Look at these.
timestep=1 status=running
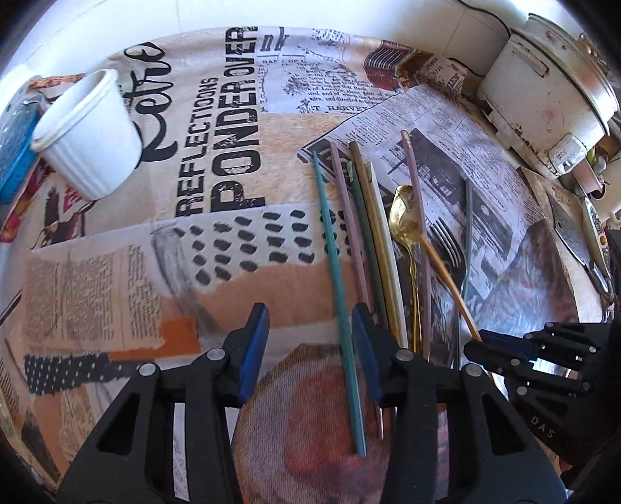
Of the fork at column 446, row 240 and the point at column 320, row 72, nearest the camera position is the fork at column 446, row 240.
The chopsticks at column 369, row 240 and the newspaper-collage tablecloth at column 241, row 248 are 8.9 cm apart.
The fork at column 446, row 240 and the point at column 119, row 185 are 29.5 cm apart.
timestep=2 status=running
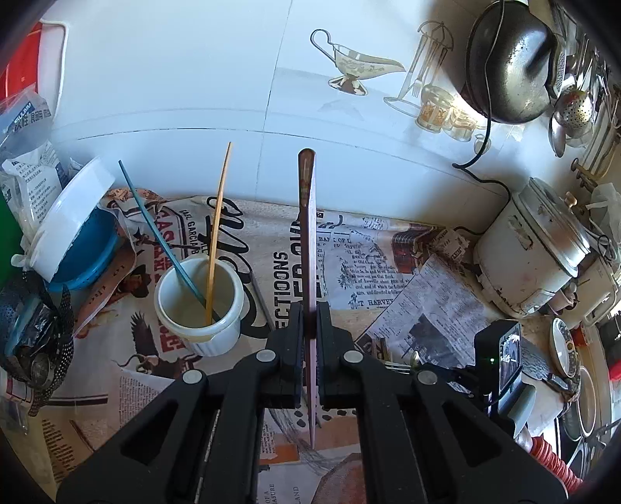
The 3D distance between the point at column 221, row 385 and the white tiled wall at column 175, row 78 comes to 33.5 cm.
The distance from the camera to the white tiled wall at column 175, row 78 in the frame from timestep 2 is 20.9 cm.
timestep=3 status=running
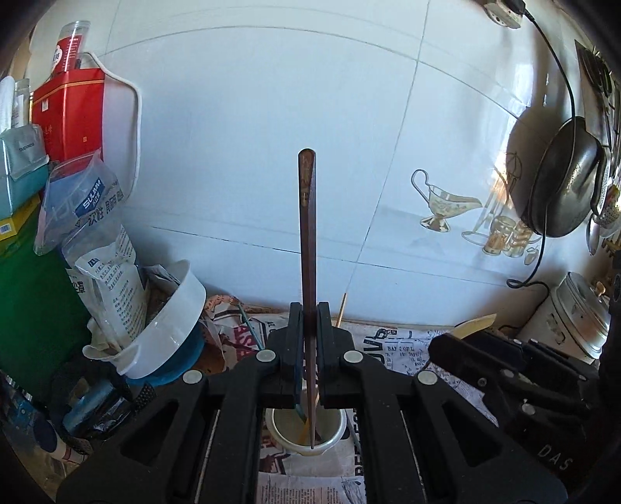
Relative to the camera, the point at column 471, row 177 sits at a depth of 26.9 cm.
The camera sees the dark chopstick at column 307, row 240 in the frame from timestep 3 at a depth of 9.6 cm.
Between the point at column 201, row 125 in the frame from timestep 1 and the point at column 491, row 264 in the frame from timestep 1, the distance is 31.6 cm.
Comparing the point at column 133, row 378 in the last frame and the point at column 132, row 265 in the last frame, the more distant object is the point at column 132, row 265 in the last frame.
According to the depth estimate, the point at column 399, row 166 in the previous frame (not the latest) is 36.6 cm from the camera.
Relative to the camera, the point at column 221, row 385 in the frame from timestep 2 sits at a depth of 6.6 cm.
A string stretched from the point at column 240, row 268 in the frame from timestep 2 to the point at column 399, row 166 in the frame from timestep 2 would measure 30.8 cm.
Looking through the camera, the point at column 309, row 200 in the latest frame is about 8.7 cm away.
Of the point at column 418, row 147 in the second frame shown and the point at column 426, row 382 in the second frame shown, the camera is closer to the point at column 426, row 382 in the second frame shown.
